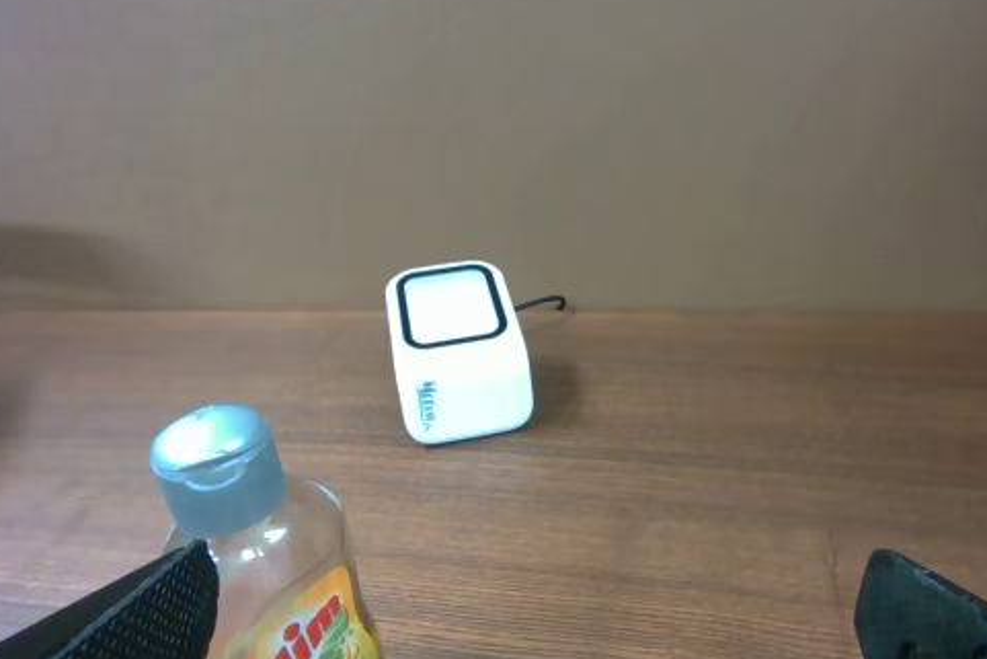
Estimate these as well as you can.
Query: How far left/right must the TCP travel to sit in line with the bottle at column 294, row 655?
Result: left: 7.0 centimetres
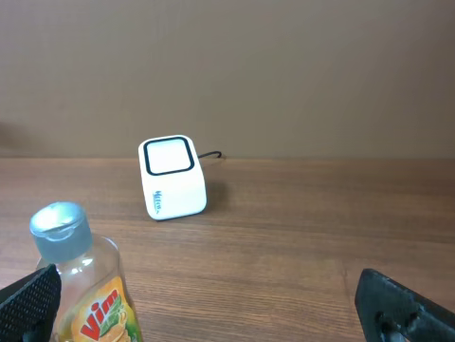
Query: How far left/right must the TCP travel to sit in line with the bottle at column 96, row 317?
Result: left: 7.0 centimetres
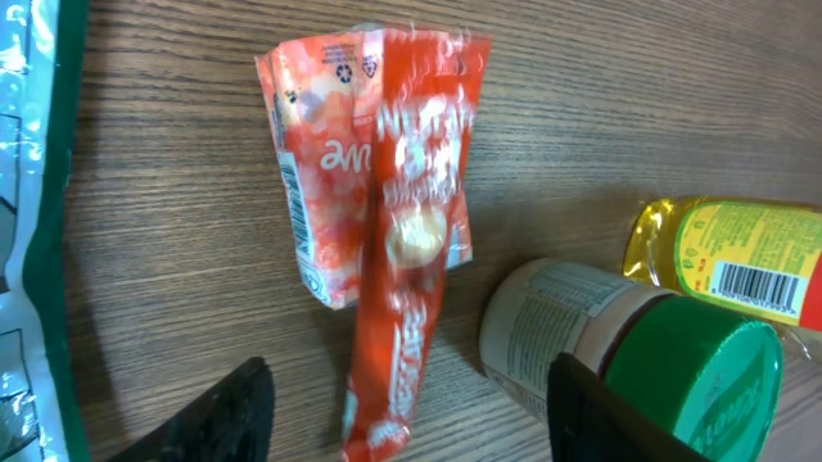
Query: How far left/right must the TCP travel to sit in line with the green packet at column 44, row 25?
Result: left: 7.7 centimetres
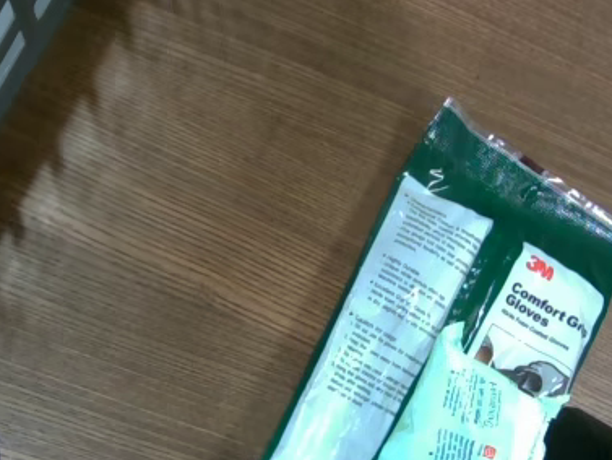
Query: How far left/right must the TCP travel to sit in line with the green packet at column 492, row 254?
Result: right: 11.2 centimetres
